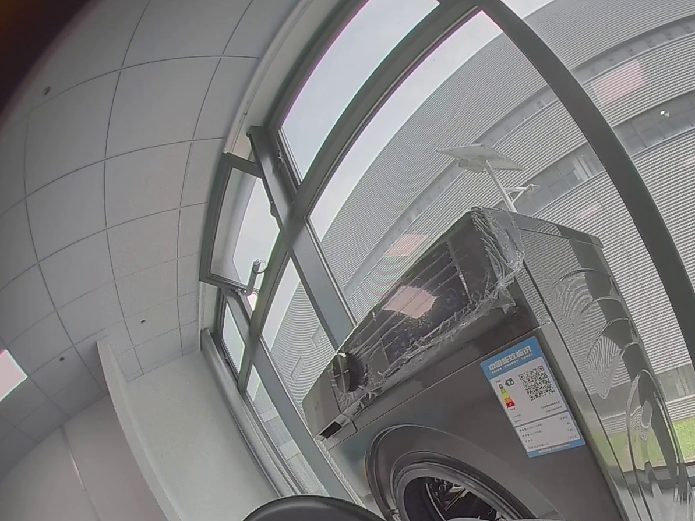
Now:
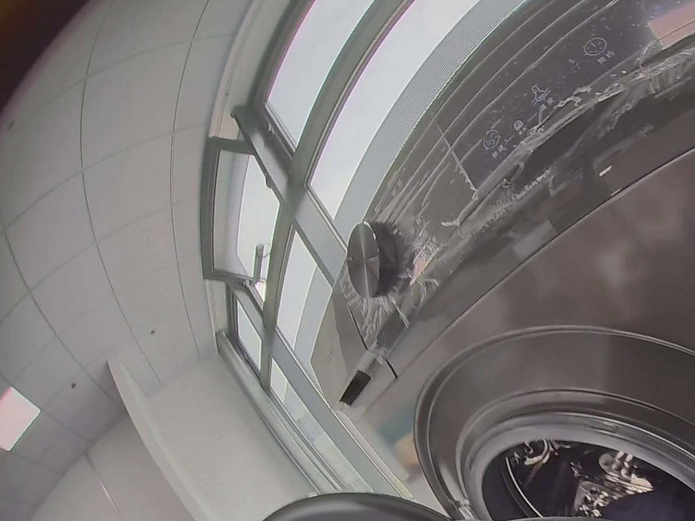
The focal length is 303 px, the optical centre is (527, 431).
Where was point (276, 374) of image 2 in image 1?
[253, 378]
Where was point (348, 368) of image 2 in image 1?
[327, 417]
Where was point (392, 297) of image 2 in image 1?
[355, 394]
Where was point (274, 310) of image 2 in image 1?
[261, 321]
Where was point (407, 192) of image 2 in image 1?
[364, 347]
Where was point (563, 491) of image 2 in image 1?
[477, 511]
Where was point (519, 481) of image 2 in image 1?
[440, 501]
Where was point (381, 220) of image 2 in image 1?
[352, 353]
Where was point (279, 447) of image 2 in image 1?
[247, 449]
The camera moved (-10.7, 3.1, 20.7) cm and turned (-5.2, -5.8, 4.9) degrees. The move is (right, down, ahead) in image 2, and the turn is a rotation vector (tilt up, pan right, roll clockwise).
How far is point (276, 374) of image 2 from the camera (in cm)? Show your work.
Match in image 1: (253, 378)
Lens distortion: too large to triangulate
Depth by eye ≈ 265.6 cm
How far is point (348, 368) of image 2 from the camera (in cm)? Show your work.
Match in image 1: (327, 417)
Lens distortion: too large to triangulate
Depth by eye ≈ 30.6 cm
